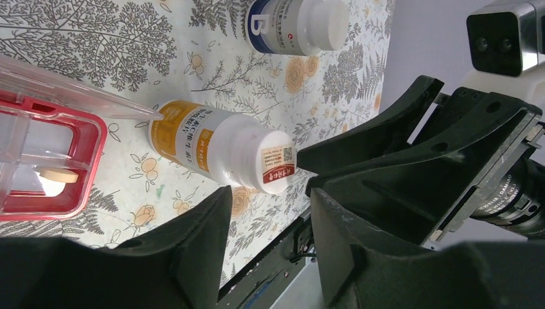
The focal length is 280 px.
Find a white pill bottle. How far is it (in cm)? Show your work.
Location: (216, 141)
Edges: (214, 180), (230, 112)
Span in the image = √((230 - 214)² + (180 - 112)²) = 70 px
True span ≈ 4.5 cm
Distance from the camera = focal length × true span / span in the image = 280 × 4.5 / 70 = 18.0 cm
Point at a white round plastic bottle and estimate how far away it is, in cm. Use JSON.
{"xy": [294, 27], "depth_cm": 23.1}
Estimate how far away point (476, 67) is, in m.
0.199
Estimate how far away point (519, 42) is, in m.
0.163
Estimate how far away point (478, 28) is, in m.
0.183
